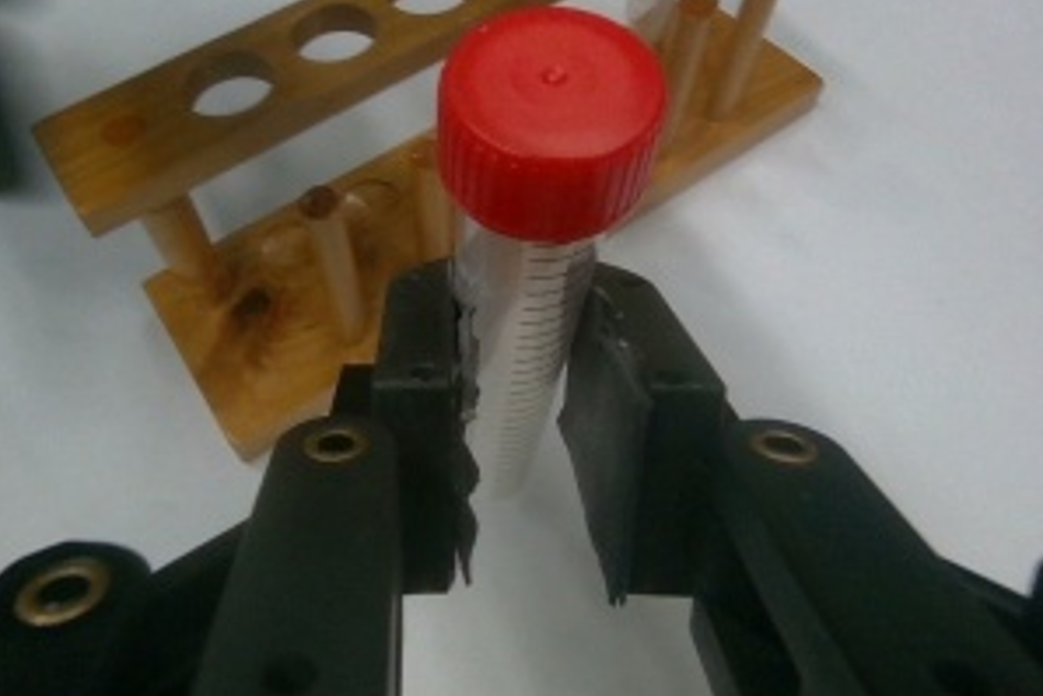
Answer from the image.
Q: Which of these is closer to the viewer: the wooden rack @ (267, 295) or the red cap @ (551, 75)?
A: The red cap.
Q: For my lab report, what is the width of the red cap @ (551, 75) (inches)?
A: 0.7 inches.
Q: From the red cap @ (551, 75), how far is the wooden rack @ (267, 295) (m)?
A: 0.181 metres.
